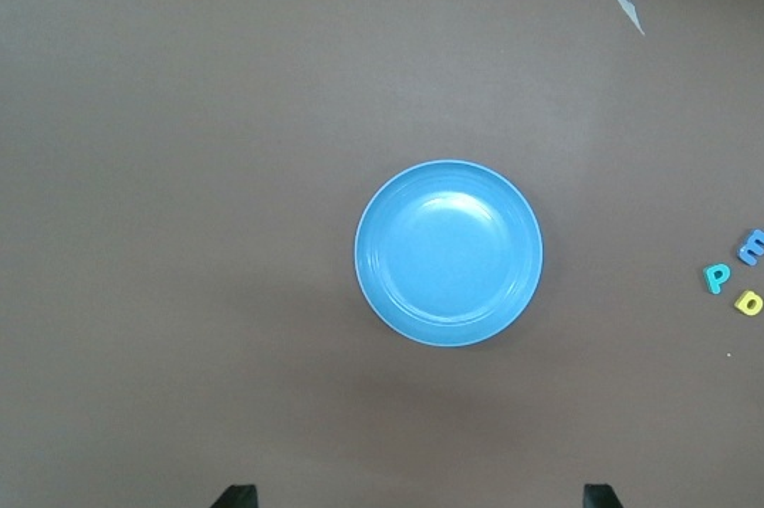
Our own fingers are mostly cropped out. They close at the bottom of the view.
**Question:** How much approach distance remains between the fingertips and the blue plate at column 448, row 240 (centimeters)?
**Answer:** 43.8

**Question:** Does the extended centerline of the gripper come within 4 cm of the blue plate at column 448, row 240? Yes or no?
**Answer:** no

